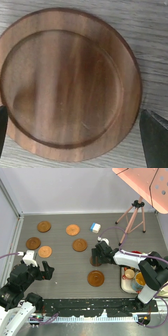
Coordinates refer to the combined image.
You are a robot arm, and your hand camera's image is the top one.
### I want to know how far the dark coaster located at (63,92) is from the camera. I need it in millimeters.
151 mm

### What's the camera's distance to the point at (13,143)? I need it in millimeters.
174 mm

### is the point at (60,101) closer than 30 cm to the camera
yes

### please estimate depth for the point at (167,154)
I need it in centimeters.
10.5 cm

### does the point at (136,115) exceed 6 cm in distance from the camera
yes

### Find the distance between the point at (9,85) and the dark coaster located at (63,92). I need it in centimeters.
3.2 cm

